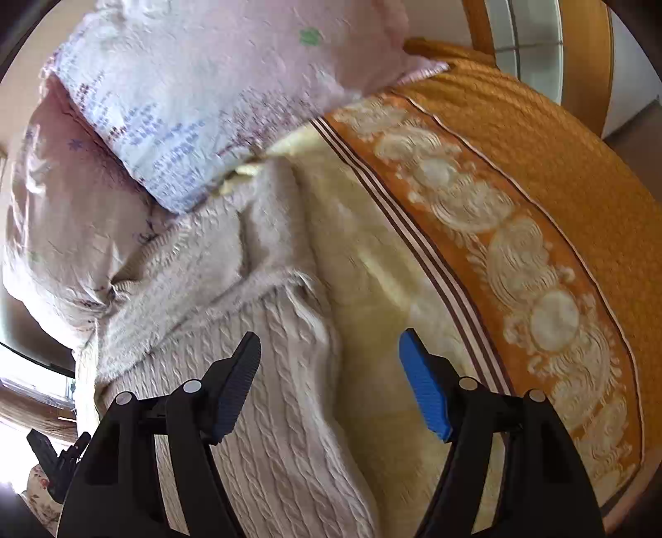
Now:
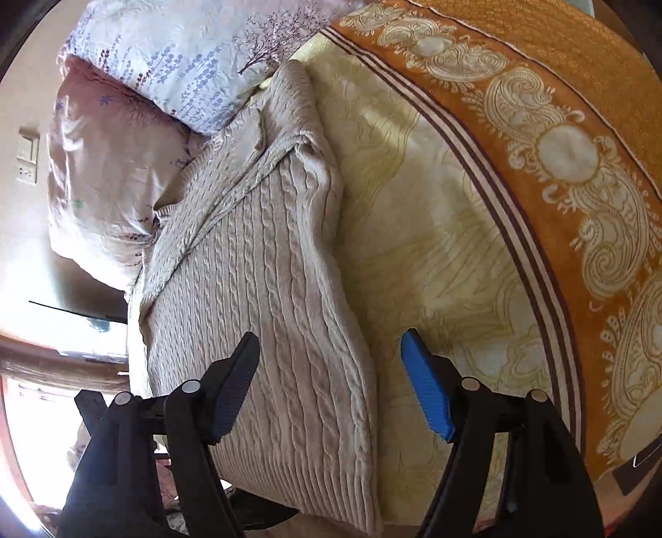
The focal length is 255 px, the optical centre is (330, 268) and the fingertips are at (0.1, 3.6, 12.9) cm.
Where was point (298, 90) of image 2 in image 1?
[288, 206]
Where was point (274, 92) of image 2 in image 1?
[259, 197]
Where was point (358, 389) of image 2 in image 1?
[364, 519]
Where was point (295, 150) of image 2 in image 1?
[285, 288]
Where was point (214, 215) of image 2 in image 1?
[185, 326]
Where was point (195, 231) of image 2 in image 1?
[162, 337]
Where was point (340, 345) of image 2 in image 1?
[346, 490]
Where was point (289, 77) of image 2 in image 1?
[276, 183]
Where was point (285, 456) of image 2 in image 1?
out of view
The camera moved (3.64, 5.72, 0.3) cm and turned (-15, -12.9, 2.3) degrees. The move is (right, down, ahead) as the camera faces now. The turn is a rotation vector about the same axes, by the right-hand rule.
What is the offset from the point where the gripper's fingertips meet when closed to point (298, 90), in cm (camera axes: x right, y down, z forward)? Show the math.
In image 1: (288, 206)
Lens distortion: too large to triangulate
Estimated depth ≈ 20.7 cm
Right of the camera ≈ -3.2 cm
Down from the camera ≈ -17.7 cm
From the fingertips = (right, down, depth) − fingertips = (-3.2, -17.7, 20.7) − (0.1, 3.6, 12.9) = (-3.3, -21.3, 7.8) cm
Between the fingers? no
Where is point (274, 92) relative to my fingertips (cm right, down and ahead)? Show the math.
In image 1: (259, 197)
Lens distortion: too large to triangulate
Estimated depth ≈ 23.3 cm
Right of the camera ≈ -6.3 cm
Down from the camera ≈ -19.8 cm
From the fingertips = (right, down, depth) − fingertips = (-6.3, -19.8, 23.3) − (0.1, 3.6, 12.9) = (-6.4, -23.4, 10.4) cm
Between the fingers? no
